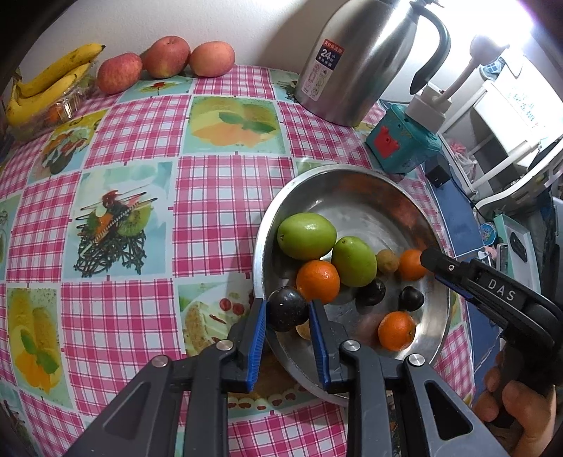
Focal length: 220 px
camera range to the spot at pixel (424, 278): 22.4 cm.
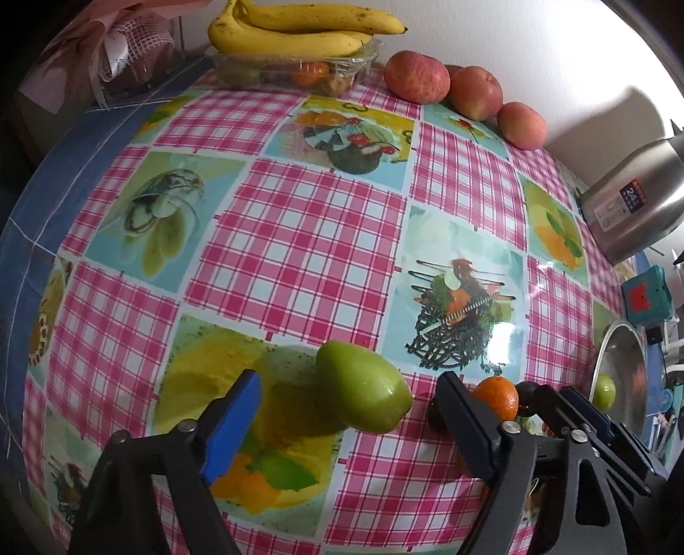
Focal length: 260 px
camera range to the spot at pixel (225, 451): 7.0 cm.
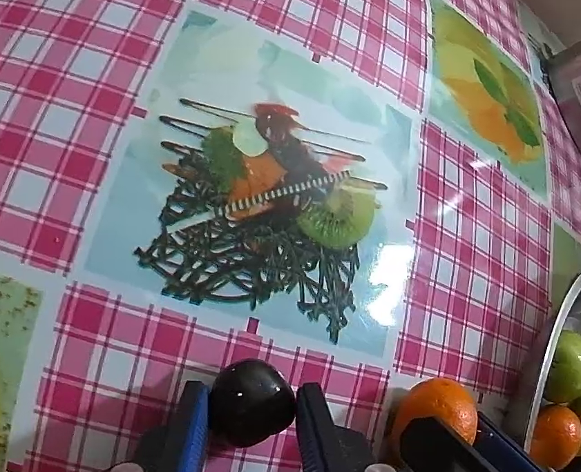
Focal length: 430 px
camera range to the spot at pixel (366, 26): 19.8 cm.
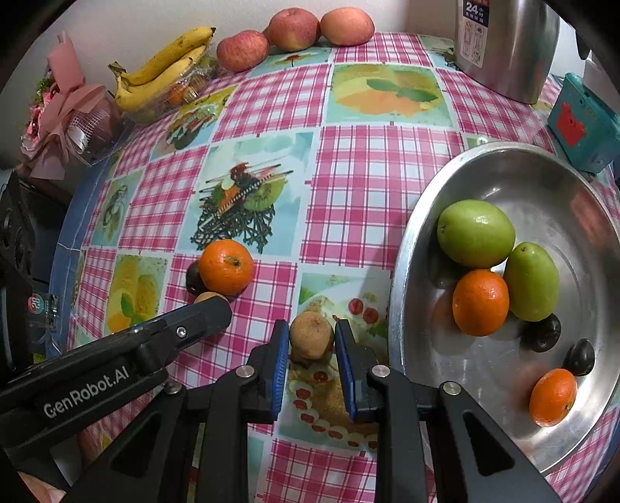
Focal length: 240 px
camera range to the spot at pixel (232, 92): 23.8 cm.
